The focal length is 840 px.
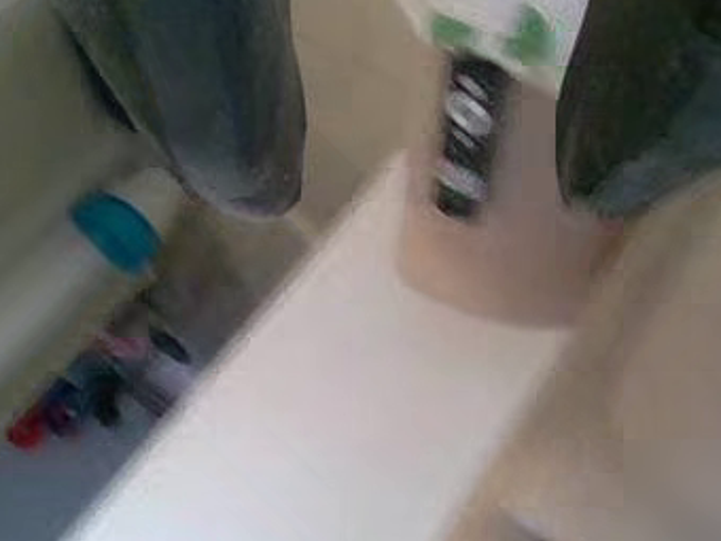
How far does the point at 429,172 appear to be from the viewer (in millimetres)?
793

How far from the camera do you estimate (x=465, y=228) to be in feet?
2.619

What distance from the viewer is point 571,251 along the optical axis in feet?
2.532

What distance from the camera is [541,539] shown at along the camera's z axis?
594mm

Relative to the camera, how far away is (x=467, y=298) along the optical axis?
88.9 centimetres

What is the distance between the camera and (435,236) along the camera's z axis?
848 millimetres

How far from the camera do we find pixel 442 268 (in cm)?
88.3
